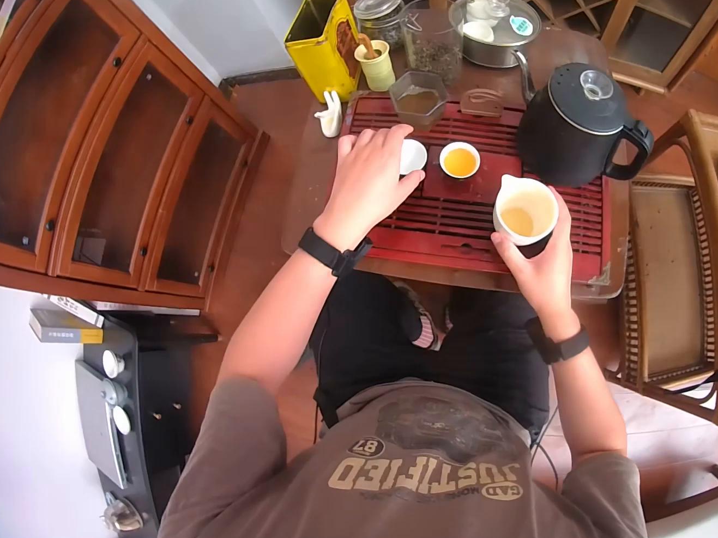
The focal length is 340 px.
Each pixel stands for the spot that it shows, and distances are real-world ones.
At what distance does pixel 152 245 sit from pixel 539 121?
1.145 meters

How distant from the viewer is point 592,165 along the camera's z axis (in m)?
0.357

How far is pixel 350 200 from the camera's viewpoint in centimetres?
36.9

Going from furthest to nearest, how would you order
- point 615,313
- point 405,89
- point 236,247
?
point 236,247 > point 615,313 > point 405,89

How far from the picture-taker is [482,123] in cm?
46.5

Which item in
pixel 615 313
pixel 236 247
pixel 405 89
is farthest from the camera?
pixel 236 247

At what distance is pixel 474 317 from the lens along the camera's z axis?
0.598 metres

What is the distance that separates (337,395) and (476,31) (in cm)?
70.0

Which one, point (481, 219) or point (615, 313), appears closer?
point (481, 219)

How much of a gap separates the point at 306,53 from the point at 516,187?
1.254 feet

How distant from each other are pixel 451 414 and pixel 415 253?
22.5cm

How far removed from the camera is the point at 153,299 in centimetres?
109.2

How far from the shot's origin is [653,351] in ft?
2.596

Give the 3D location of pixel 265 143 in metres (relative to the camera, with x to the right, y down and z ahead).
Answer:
(-0.461, -0.584, 1.478)

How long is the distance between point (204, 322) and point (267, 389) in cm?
114.2

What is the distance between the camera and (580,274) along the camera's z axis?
39.1 cm

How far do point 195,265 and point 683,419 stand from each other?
6.965 ft

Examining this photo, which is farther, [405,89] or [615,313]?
[615,313]

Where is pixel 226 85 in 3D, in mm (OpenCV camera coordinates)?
(-769, -972, 1536)

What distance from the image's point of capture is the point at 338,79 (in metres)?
0.528

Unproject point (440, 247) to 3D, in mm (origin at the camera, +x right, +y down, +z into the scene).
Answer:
(111, -29, 450)

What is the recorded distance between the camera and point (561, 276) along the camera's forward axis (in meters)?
0.343
